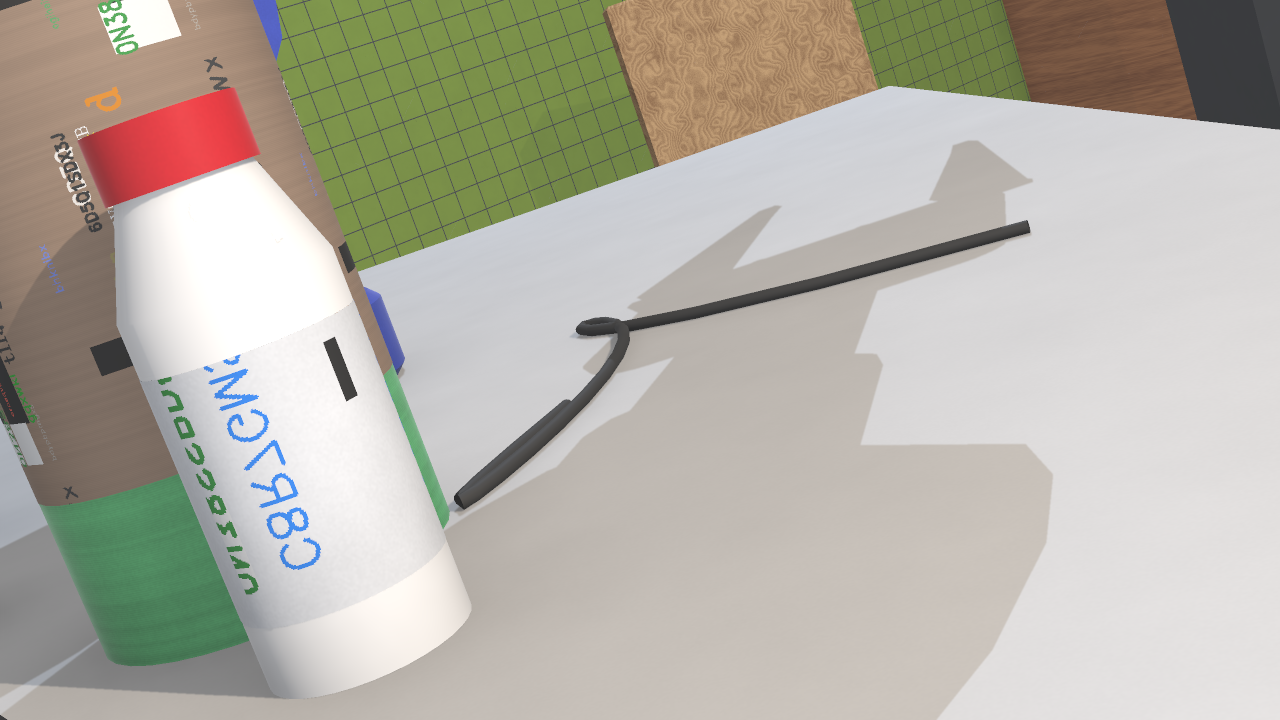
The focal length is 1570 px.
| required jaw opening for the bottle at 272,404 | 1.6 inches |
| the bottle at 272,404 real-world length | 4.3 inches |
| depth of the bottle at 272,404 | 11.0 inches |
